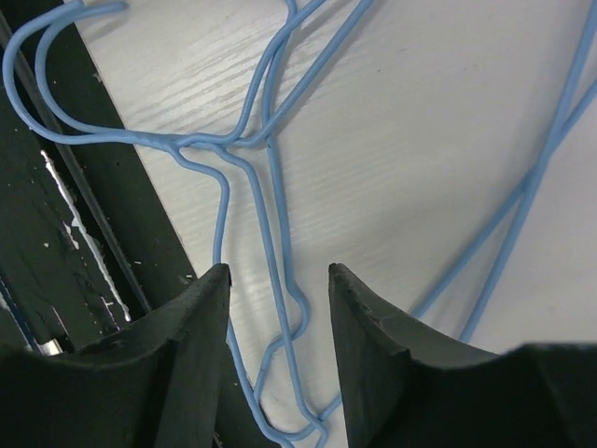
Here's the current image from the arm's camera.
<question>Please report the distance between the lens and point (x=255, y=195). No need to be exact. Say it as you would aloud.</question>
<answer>nineteen centimetres</answer>
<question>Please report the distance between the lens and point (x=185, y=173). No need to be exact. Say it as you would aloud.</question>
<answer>nineteen centimetres</answer>
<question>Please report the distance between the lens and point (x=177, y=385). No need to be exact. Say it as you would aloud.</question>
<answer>seven centimetres</answer>
